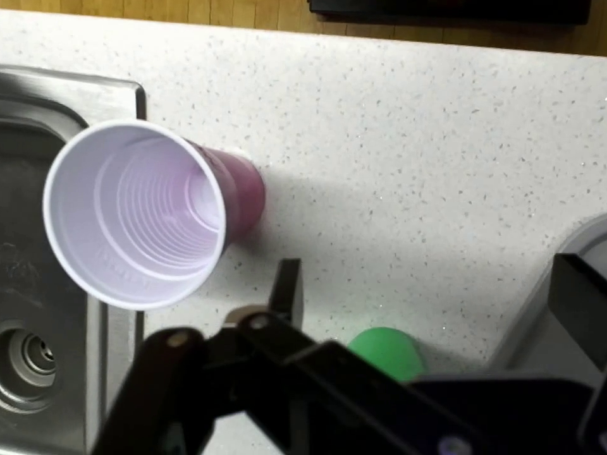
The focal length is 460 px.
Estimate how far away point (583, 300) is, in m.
0.14
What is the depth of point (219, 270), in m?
0.34
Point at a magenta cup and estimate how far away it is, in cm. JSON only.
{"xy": [154, 198], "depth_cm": 29.7}
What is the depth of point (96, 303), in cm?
36.5
